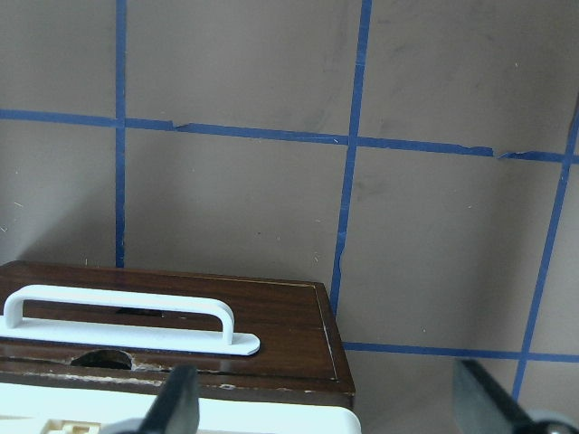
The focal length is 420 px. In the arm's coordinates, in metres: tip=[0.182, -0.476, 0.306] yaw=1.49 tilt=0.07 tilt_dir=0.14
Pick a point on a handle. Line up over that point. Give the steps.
Handle: pixel (42, 293)
Where the gripper would land: (298, 226)
Offset right in the image ≈ -0.190 m
Offset up in the image ≈ -0.016 m
Image right, in the arm's axes = (cos(yaw), sin(yaw)) = (cos(1.49), sin(1.49)) = (0.081, 0.997)
Image up, in the arm's axes = (-sin(yaw), cos(yaw)) = (-0.997, 0.081)
Move = offset right × image right + offset up × image up = -0.190 × (0.081, 0.997) + (-0.016) × (-0.997, 0.081) = (0.001, -0.191) m
Target = tip + move = (0.182, -0.476) + (0.001, -0.191) = (0.183, -0.667) m
Length of the move = √(0.001² + (-0.191)²) = 0.191 m
Lined up before moving (within 0.02 m)? 0.191 ≥ 0.02, so no
